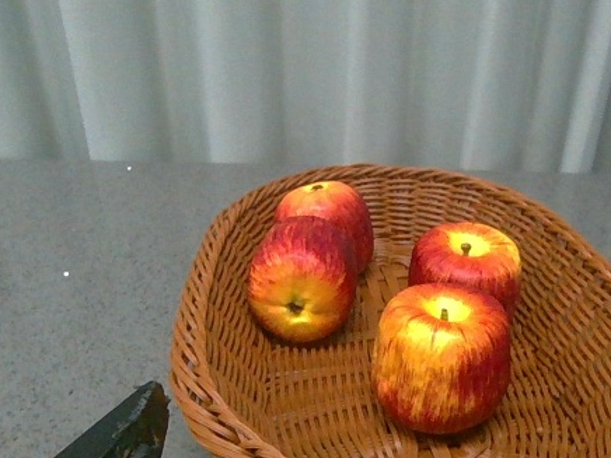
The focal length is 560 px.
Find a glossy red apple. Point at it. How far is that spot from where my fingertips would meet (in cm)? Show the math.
Where the fingertips would meet: at (390, 390), depth ≈ 10.2 cm
Glossy red apple: at (331, 200), depth ≈ 36.8 cm
Forward = object depth − fingertip depth = 36.8 − 10.2 = 26.6 cm
Right of the fingertips ≈ -1.6 cm
Down from the fingertips ≈ -6.9 cm
Total distance = √(forward² + right² + down²) = √(26.6² + (-1.6)² + (-6.9)²) = 27.5 cm
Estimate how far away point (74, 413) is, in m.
0.303
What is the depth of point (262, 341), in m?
0.331
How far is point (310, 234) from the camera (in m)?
0.320
